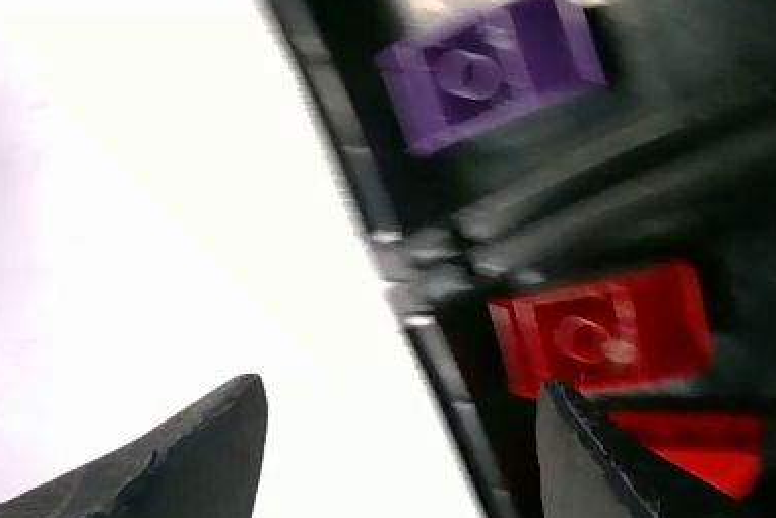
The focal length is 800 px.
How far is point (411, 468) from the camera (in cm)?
32.3
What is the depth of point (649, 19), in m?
0.25
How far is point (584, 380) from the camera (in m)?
0.24
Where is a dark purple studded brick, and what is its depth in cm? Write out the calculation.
Pixel: (472, 76)
Endpoints: (471, 14), (511, 118)
Size in pixels = √((511 - 471)² + (118 - 14)²) = 111 px
Physical size ≈ 3.2 cm
Distance from the camera = focal length × physical size / size in pixels = 800 × 3.2 / 111 = 23.1 cm
